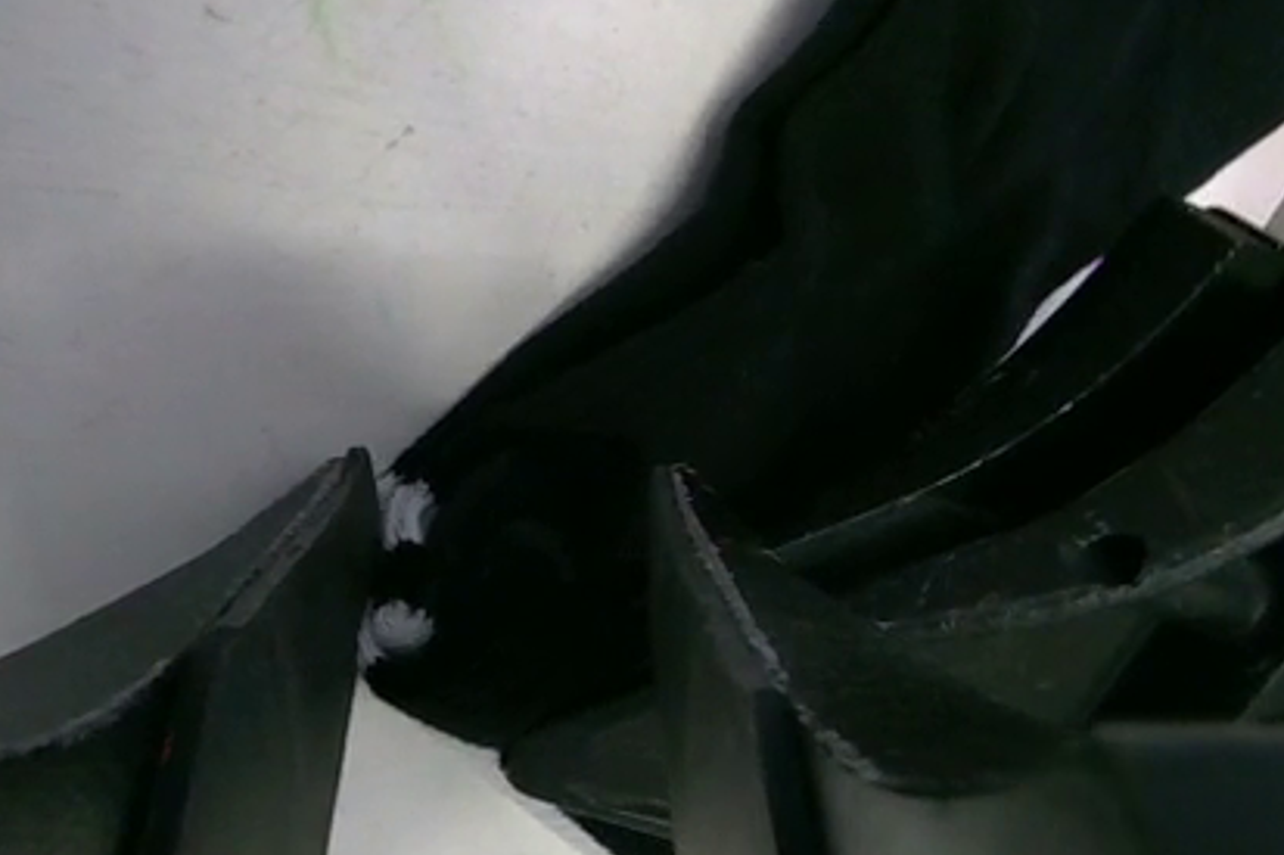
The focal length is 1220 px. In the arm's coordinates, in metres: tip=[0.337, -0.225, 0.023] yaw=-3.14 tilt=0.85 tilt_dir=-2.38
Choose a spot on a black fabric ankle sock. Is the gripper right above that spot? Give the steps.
Black fabric ankle sock: pixel (1064, 32)
Spot straight below the gripper: (456, 460)
Error right in the picture ≈ 0.117 m
Error up in the picture ≈ 0.049 m
Picture right, in the arm's axes = (cos(yaw), sin(yaw)) = (cos(-3.14), sin(-3.14)) = (-1.000, -0.002)
Picture up, in the arm's axes = (-sin(yaw), cos(yaw)) = (0.002, -1.000)
Move = error right × picture right + error up × picture up = 0.117 × (-1.000, -0.002) + 0.049 × (0.002, -1.000) = (-0.117, -0.049) m
New position = tip + move = (0.337, -0.225) + (-0.117, -0.049) = (0.220, -0.274) m
Distance to move = √((-0.117)² + (-0.049)²) = 0.127 m
Lined up (within 0.02 m)? 0.127 ≥ 0.02, so no
